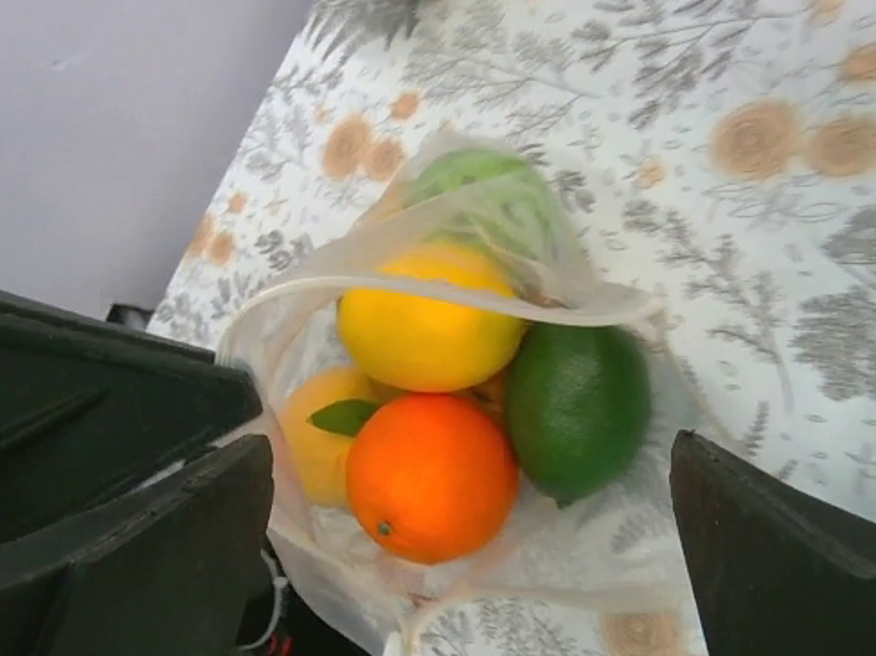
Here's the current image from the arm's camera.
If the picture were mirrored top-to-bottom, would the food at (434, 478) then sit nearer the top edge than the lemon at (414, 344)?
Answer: Yes.
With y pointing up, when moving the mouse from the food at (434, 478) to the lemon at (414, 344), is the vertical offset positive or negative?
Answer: Positive.
